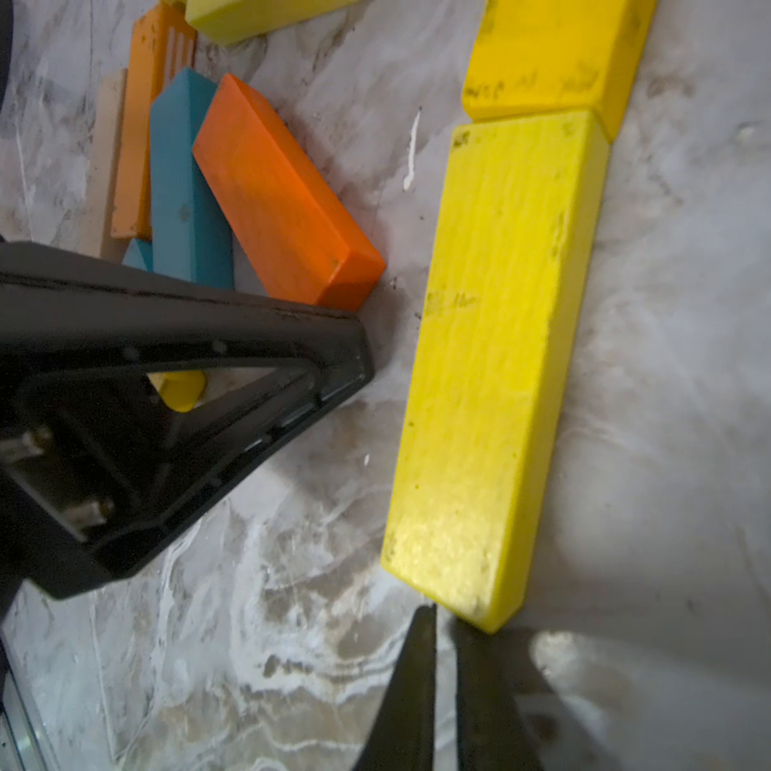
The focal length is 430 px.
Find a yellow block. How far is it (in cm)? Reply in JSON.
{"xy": [523, 178], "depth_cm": 7.8}
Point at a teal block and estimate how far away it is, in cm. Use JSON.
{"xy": [189, 223], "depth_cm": 14.7}
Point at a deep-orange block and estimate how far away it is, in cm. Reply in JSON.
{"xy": [318, 263], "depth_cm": 10.8}
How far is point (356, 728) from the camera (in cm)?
11.4
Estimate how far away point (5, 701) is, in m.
0.29
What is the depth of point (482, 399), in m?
0.08
